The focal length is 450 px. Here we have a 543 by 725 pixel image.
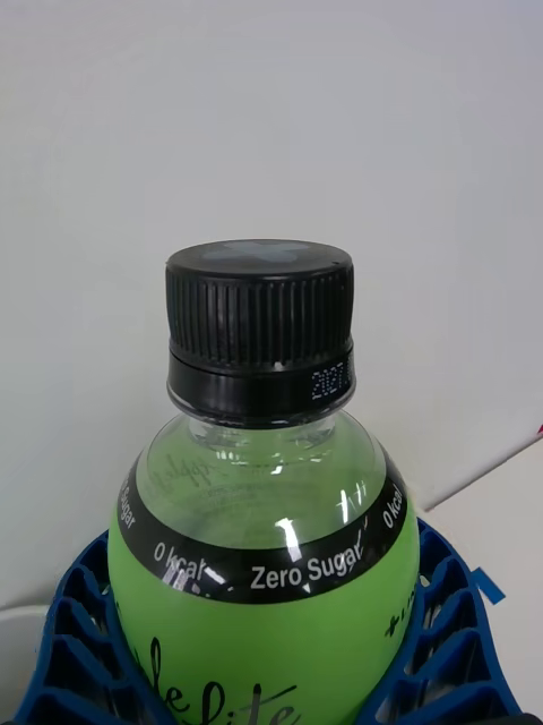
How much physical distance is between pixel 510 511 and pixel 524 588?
9.6 centimetres

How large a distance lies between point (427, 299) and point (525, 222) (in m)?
0.109

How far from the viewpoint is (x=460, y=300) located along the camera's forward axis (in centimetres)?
36.1

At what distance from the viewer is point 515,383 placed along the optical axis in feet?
1.621

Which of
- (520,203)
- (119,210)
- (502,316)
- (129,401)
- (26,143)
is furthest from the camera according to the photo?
(502,316)

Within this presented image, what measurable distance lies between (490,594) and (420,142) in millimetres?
467

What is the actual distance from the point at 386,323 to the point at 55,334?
0.224 metres

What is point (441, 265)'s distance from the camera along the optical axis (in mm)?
331

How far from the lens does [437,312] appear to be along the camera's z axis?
13.88 inches

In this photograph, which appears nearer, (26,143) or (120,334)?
(26,143)

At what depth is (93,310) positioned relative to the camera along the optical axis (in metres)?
0.225

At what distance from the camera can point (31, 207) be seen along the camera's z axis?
19.2cm

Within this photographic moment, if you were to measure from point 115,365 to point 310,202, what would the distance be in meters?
0.143

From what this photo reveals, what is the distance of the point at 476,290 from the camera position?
0.364 m

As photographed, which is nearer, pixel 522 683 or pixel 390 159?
pixel 390 159

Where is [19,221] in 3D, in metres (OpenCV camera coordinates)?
(-0.109, -0.062, 0.192)

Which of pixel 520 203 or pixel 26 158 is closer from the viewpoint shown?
pixel 26 158

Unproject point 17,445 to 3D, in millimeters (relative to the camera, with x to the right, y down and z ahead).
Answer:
(-138, 44, 240)

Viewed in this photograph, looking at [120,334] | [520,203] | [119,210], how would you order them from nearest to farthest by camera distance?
[119,210], [120,334], [520,203]

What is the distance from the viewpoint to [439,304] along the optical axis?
0.349 meters

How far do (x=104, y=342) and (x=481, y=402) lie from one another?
15.84 inches

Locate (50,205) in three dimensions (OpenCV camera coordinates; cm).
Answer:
(-9.7, -7.0, 19.5)

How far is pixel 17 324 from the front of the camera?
21.1 cm
